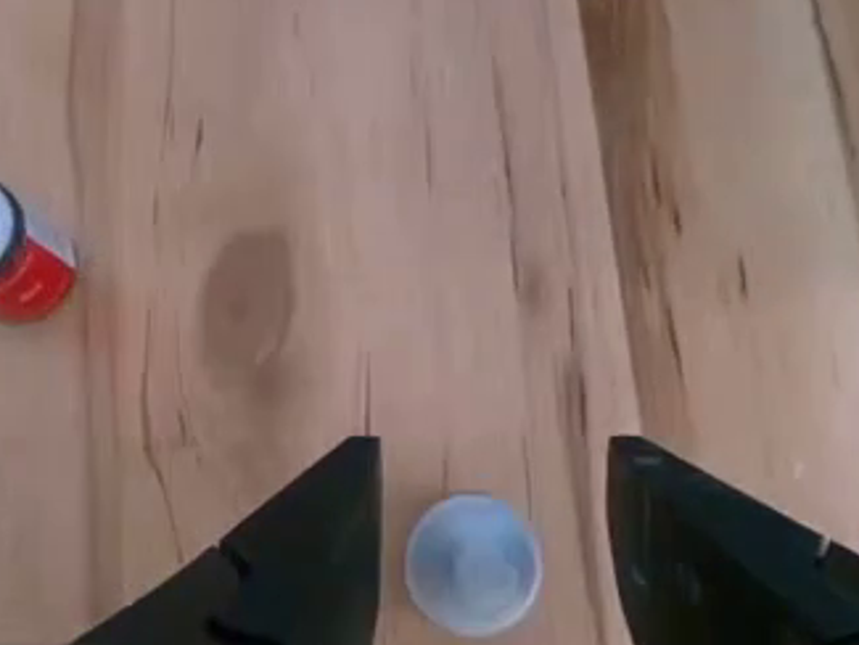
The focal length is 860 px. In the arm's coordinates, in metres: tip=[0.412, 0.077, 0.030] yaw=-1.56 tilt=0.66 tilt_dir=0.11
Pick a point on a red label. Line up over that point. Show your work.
Red label: pixel (25, 284)
Where the gripper would land: (500, 496)
Offset right in the picture ≈ -0.076 m
Offset up in the picture ≈ 0.032 m
Picture right, in the arm's axes = (cos(yaw), sin(yaw)) = (cos(-1.56), sin(-1.56)) = (0.011, -1.000)
Picture up, in the arm's axes = (-sin(yaw), cos(yaw)) = (1.000, 0.011)
Move = offset right * picture right + offset up * picture up = -0.076 * (0.011, -1.000) + 0.032 * (1.000, 0.011) = (0.031, 0.076) m
Goal = tip + move = (0.412, 0.077) + (0.031, 0.076) = (0.443, 0.153) m
Distance to move = sqrt(0.031^2 + 0.076^2) = 0.082 m
Lined up already (within 0.02 m)? 0.082 >= 0.02, so no
